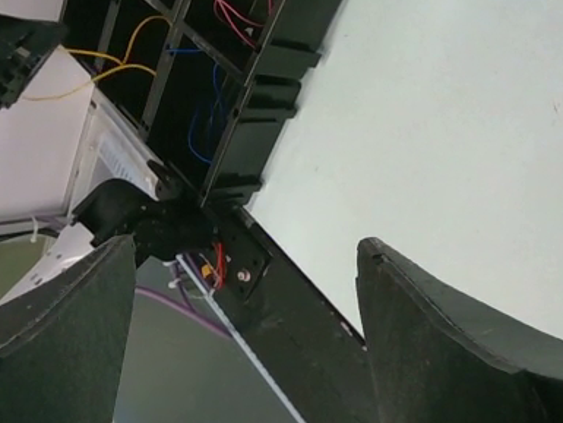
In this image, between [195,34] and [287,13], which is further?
[195,34]

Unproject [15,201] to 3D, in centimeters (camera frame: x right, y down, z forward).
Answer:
(-41.5, -1.6, 86.7)

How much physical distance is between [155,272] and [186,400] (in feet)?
0.547

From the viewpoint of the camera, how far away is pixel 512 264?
1.396 feet

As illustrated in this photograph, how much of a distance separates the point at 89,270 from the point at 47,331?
0.029 meters

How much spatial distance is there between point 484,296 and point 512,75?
0.164m

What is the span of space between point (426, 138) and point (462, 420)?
403 millimetres

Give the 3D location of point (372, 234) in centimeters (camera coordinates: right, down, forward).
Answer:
(7.9, 2.0, 50.9)

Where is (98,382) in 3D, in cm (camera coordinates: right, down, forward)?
(-3.6, 3.3, 11.1)

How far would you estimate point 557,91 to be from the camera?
38.8 centimetres

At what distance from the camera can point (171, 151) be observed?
626mm

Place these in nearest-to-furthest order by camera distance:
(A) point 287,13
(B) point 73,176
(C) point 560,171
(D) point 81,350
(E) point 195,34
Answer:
(D) point 81,350 < (C) point 560,171 < (A) point 287,13 < (E) point 195,34 < (B) point 73,176

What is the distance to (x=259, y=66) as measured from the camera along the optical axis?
472 millimetres

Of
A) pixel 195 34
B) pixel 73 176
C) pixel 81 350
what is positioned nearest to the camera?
pixel 81 350

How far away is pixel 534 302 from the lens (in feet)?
1.373

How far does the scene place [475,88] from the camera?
0.427 meters

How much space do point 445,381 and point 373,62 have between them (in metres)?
0.433

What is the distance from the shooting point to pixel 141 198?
560 millimetres

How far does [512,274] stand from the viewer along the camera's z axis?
42.7 centimetres

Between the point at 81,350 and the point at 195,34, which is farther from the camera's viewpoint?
the point at 195,34

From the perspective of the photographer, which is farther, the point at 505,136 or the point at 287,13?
the point at 287,13

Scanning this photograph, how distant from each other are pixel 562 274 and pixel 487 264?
2.07 inches

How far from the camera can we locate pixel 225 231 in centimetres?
63.6
